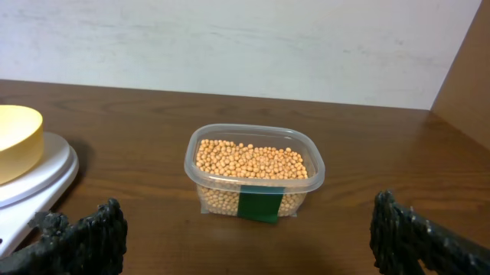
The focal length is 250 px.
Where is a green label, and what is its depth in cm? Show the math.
Location: (259, 205)
Edges: (238, 200), (279, 205)
Size in the image = sqrt((279 - 238)^2 + (205 - 200)^2) = 41 px
Real size ≈ 4.6 cm
Distance from the camera = focal length * real size / size in the image = 250 * 4.6 / 41 = 28.0 cm
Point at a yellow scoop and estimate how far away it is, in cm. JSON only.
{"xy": [21, 119], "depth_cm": 30.5}
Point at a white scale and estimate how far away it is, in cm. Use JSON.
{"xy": [31, 193], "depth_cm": 26.6}
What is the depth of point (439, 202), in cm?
36.4
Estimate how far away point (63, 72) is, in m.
0.56
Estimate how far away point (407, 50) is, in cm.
58.7
